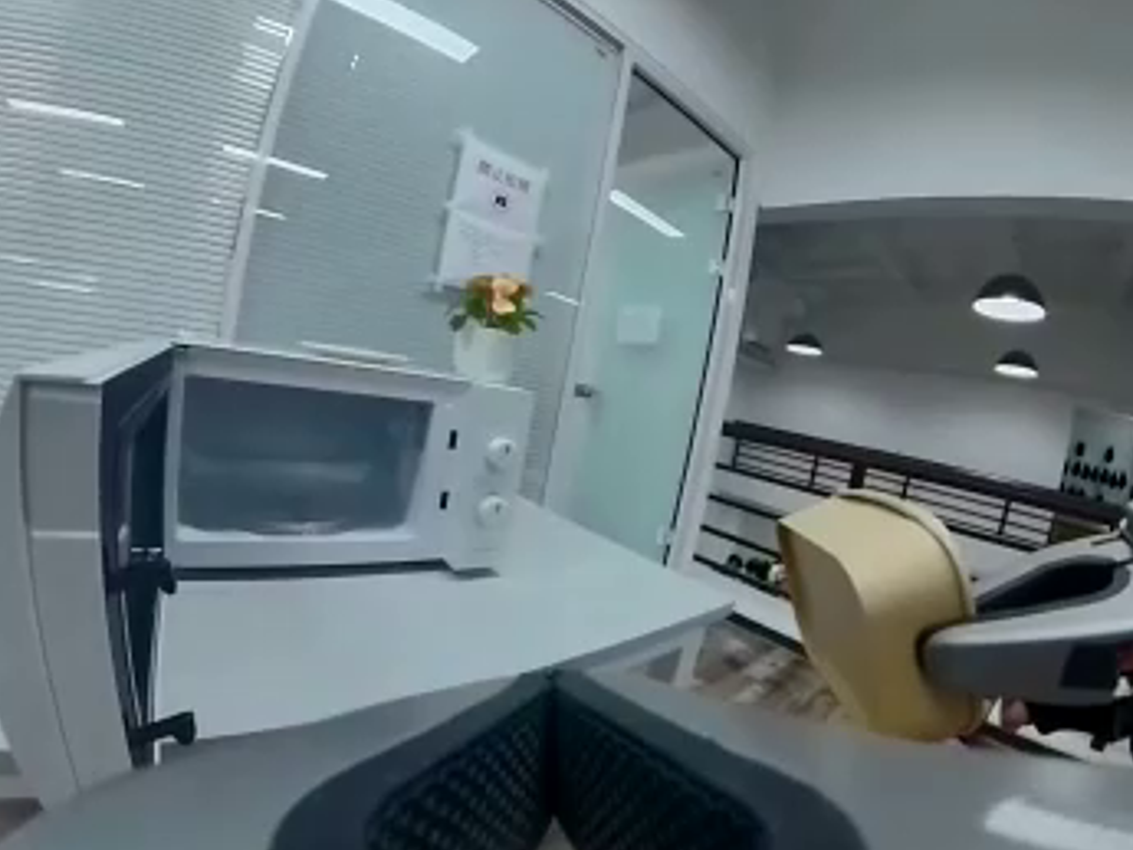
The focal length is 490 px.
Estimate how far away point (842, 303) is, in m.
3.81
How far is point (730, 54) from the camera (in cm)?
208.2
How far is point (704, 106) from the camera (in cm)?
201.3
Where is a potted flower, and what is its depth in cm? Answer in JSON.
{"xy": [487, 313], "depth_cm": 60.7}
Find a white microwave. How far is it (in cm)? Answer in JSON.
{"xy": [297, 457], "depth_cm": 54.6}
